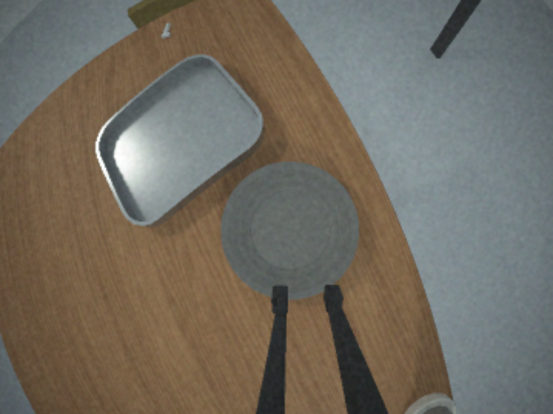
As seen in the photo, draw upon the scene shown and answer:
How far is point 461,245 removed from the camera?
1162mm

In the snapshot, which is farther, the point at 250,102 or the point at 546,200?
the point at 546,200

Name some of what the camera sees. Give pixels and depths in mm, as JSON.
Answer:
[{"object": "plate", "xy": [290, 230], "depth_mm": 314}, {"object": "tray", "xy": [177, 139], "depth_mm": 344}]

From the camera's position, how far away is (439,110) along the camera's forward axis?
49.94 inches

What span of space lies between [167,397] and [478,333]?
5.269ft

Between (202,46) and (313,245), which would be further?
(202,46)

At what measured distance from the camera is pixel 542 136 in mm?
1186

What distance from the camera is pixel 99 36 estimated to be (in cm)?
158.6

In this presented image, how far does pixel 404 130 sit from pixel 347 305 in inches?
49.66

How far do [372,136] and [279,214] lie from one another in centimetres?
114.3

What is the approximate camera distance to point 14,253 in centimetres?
35.6

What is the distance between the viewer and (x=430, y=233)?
1.19 m

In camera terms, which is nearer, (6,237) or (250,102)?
(250,102)

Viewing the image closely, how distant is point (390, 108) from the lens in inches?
50.79

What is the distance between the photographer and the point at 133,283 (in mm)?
325

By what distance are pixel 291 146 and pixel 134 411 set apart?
1.602 feet

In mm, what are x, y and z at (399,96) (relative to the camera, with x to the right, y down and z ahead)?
(694, -638, 1296)

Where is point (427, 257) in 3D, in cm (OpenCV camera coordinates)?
(76.9, 25.2, 117.2)
